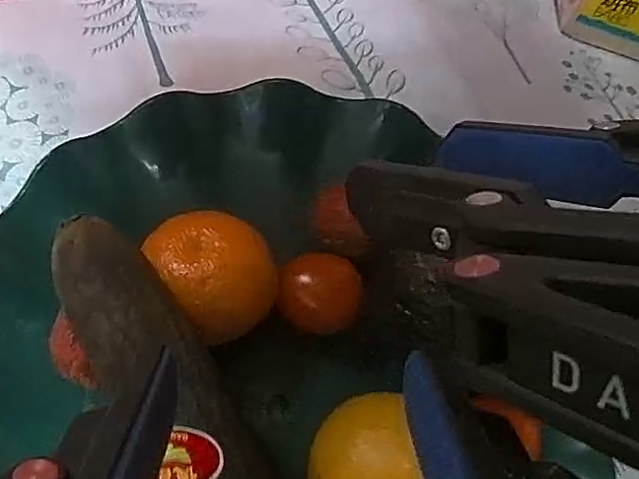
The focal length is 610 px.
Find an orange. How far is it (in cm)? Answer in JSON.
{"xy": [212, 258], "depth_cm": 18.7}
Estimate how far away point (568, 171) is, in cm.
14.0
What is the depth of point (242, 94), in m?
0.236
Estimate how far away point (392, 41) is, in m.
0.292
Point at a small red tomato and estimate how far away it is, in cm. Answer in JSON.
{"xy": [321, 286], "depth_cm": 19.9}
